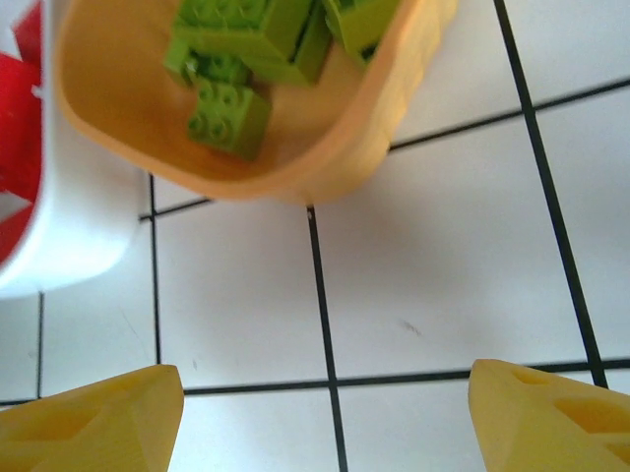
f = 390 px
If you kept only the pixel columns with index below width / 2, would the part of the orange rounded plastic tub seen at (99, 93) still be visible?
Yes.

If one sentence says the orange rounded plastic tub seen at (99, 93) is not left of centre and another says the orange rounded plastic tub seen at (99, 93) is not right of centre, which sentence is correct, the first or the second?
The second.

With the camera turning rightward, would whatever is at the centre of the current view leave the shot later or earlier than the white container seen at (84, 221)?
Later.

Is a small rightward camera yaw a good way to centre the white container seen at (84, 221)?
No.

